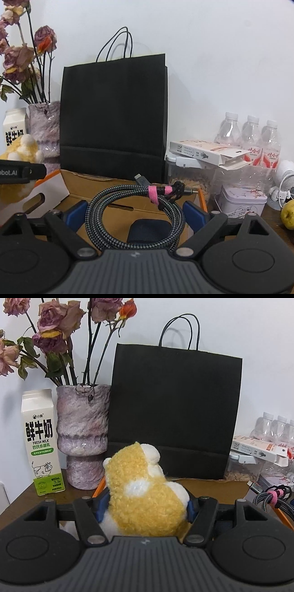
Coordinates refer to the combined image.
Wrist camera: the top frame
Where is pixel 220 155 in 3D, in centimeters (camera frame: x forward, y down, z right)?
(27.2, 1.3, 12.7)

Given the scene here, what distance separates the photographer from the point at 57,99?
1.573 ft

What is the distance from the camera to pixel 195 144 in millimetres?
337

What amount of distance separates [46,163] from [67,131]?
0.122 metres

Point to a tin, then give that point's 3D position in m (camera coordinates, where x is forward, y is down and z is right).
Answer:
(242,201), at (0.292, 0.105, 0.198)

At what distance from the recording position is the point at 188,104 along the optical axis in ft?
1.358

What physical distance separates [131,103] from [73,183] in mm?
229

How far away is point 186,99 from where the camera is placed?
0.412 meters

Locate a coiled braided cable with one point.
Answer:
[122,189]

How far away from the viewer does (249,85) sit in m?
0.366

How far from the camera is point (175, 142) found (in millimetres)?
360

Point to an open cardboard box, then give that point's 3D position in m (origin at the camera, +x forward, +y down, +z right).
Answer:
[90, 181], at (0.359, 0.076, -0.128)

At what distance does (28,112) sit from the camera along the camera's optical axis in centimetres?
40.1

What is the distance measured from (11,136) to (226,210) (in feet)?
1.851

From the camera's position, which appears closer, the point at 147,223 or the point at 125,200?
the point at 147,223

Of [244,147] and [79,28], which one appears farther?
[79,28]

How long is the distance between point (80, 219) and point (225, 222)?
0.324 feet

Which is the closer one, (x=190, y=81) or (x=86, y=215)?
(x=86, y=215)

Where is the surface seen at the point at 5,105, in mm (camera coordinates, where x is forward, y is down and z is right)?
(538, -205, -623)

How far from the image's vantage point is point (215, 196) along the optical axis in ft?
1.220
